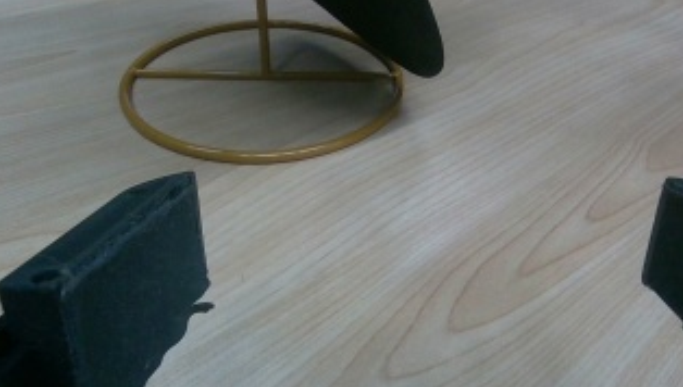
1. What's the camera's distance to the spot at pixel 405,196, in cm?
21.0
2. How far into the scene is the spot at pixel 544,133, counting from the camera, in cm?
24.9
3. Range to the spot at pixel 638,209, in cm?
20.5
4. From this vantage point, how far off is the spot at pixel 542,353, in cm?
15.3
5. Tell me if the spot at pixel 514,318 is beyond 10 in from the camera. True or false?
false
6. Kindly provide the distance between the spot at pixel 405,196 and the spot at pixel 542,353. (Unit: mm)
86
